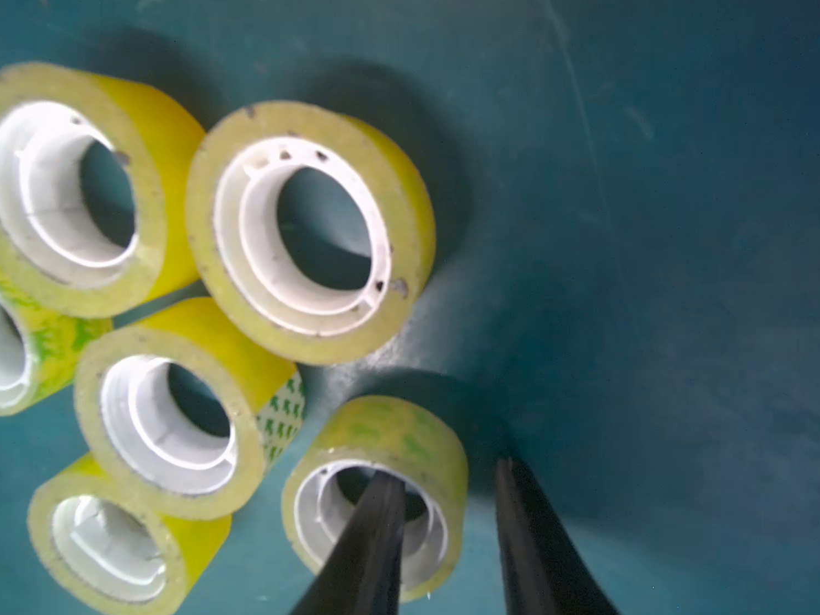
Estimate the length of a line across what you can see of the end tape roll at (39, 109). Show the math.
Actual size ≈ 5.0 cm
Edges: (71, 314), (82, 71)
Size in the image = sqrt((82 - 71)^2 + (314 - 71)^2) = 243 px
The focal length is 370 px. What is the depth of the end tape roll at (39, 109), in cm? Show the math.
Distance from the camera = focal length * actual size / size in the image = 370 * 5.0 / 243 = 7.6 cm
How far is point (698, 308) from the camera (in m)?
0.080
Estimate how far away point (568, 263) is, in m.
0.082
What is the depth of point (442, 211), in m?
0.083
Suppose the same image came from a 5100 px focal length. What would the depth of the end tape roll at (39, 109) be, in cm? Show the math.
Distance from the camera = focal length * actual size / size in the image = 5100 * 5.0 / 243 = 104.9 cm
